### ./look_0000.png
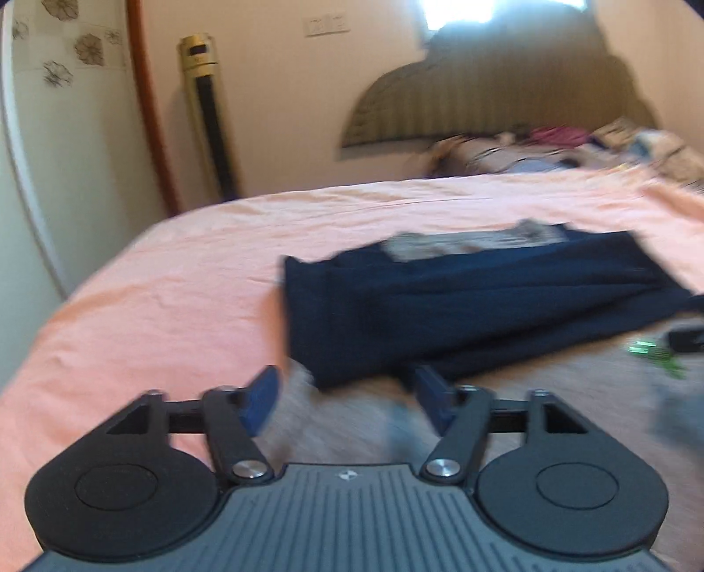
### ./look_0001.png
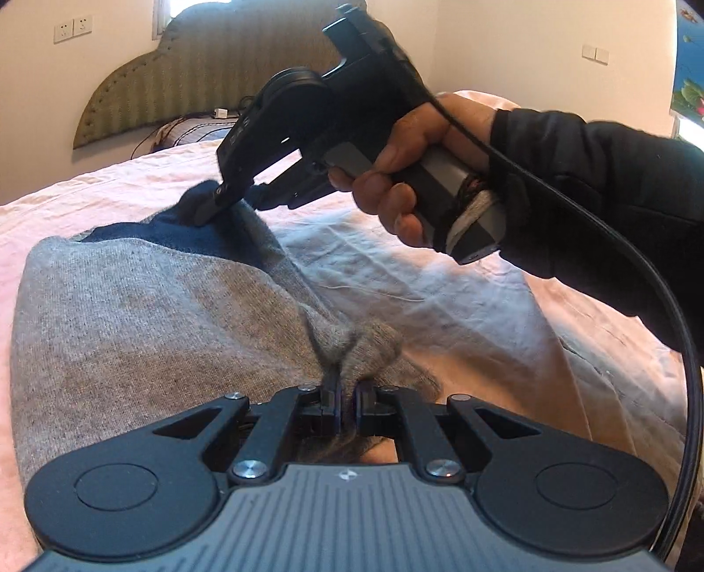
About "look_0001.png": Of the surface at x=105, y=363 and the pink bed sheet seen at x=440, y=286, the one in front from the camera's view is the surface at x=105, y=363.
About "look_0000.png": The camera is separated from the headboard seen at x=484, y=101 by 44.5 in.
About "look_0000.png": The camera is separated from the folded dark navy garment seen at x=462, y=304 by 8.8 in.
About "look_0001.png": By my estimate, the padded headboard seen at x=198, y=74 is 42.1 in from the camera.
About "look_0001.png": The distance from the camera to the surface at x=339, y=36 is 6.2 in.
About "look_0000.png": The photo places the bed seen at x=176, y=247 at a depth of 17.4 in.
